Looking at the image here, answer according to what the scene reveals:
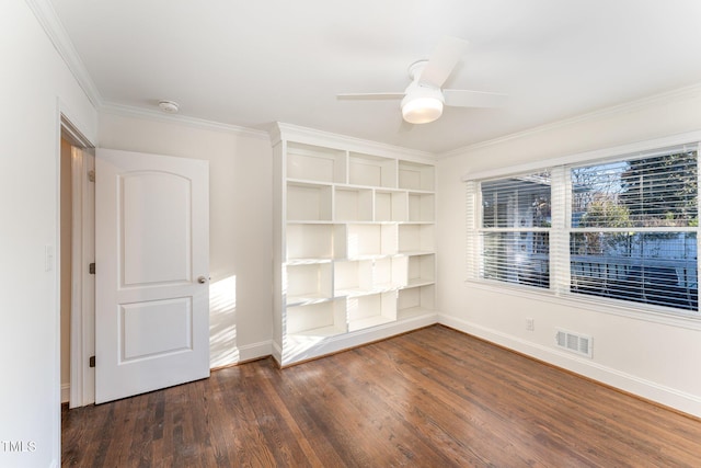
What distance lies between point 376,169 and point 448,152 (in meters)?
1.01

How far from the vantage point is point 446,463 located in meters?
1.79

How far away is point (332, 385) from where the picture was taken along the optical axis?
8.80 ft

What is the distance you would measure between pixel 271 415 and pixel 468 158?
3511 mm

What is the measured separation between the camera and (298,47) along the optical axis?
5.71ft

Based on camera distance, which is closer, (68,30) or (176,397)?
(68,30)

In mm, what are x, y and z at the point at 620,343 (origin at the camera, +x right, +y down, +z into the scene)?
(2328, 945, 2590)

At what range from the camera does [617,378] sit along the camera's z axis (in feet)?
8.45

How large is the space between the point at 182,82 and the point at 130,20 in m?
0.63

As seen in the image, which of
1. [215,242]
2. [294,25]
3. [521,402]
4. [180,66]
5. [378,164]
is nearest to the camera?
[294,25]

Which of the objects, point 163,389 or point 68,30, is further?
point 163,389

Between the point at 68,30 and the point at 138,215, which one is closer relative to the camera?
the point at 68,30

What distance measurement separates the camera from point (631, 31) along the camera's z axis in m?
1.60

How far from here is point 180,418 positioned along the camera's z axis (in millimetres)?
2219

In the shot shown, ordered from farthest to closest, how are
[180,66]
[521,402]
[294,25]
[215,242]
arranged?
[215,242] → [521,402] → [180,66] → [294,25]

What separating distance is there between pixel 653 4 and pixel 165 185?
10.9ft

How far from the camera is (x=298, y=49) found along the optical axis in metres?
1.76

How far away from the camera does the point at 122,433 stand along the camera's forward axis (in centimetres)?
205

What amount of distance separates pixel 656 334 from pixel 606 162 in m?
1.48

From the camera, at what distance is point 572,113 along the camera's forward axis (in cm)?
272

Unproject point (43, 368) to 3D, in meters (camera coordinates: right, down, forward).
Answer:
(-1.49, 0.65, 1.46)

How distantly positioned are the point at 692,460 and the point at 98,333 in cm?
414

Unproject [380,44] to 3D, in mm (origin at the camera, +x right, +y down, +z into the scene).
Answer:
(170, -1072, 1699)
